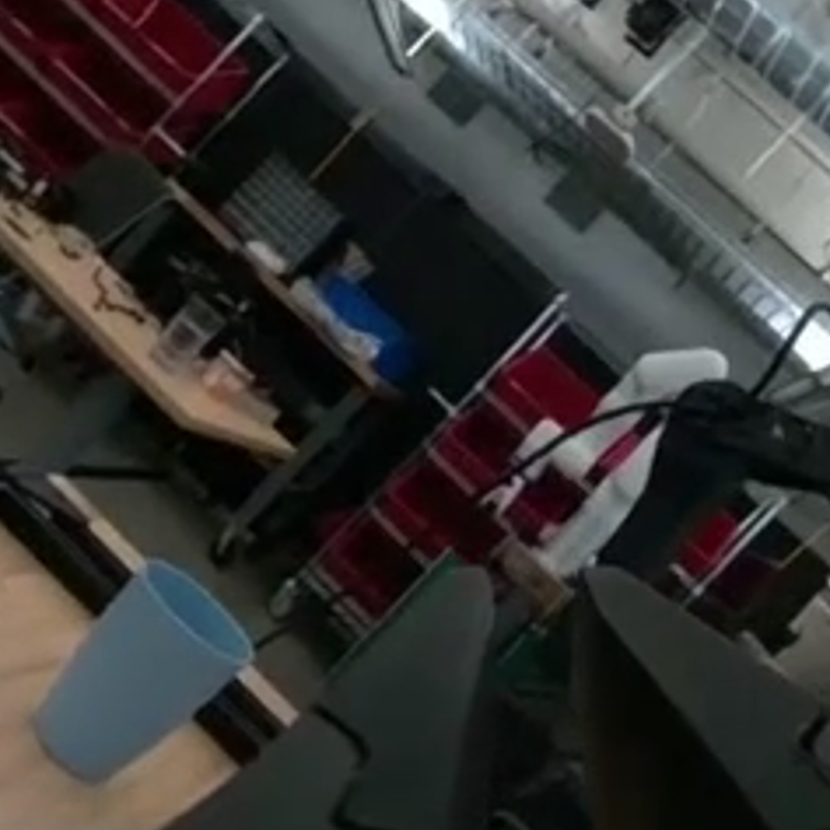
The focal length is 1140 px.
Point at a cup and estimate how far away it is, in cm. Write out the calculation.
Position in the image: (166, 649)
Edges: (53, 757), (211, 598)
Span in pixels = √((211 - 53)² + (757 - 598)²) = 224 px
Actual span ≈ 11.6 cm
Distance = focal length × actual span / span in pixels = 1140 × 11.6 / 224 = 59.0 cm
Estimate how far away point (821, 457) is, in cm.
75.3
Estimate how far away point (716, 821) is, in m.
0.067
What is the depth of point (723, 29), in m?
3.875
